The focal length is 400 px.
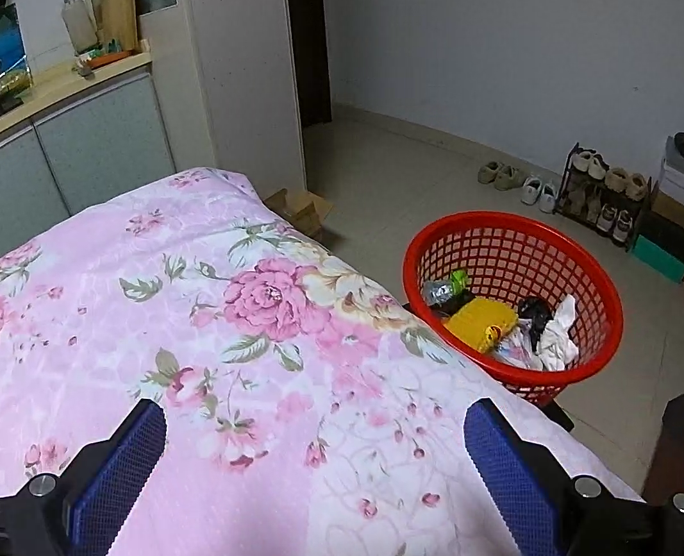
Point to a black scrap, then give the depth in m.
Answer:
[534, 312], 0.374 m

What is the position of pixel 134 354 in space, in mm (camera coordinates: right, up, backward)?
(-144, -53, -245)

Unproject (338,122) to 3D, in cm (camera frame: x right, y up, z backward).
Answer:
(-0.9, 99.6, -240.8)

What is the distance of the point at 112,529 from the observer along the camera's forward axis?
2.50 inches

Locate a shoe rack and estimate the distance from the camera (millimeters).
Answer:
(602, 193), 1408 millimeters

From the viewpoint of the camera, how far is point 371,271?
1.336m

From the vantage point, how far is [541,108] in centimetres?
159.3

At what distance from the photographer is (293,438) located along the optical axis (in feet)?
0.665

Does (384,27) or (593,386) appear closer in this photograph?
(593,386)

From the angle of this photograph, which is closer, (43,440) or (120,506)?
(120,506)

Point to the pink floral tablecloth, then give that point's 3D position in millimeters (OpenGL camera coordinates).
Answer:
(108, 335), at (-175, -41, -258)

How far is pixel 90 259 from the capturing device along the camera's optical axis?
324 mm

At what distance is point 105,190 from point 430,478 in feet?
3.891

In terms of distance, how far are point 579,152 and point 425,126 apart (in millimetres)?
913

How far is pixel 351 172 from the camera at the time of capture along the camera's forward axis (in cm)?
186.6

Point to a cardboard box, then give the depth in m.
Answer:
(304, 210), 1.148 m

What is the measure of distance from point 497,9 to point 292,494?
1999 mm

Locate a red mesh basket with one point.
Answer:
(554, 238)

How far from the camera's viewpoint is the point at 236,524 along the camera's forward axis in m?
0.166

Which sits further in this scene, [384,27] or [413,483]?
[384,27]

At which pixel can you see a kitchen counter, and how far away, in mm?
(12,123), 703 mm

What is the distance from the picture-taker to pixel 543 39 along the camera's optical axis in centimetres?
137.5

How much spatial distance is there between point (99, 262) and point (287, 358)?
0.212 m
